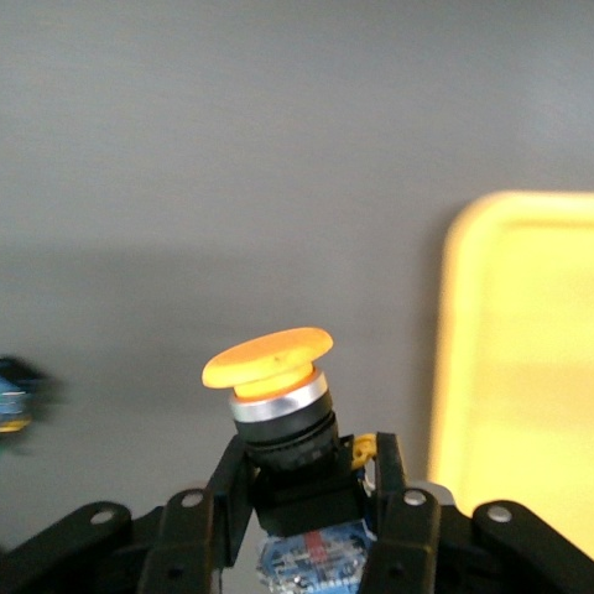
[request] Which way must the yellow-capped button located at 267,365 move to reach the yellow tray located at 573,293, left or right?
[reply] Right.
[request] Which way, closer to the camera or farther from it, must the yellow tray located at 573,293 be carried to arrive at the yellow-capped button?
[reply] Closer.
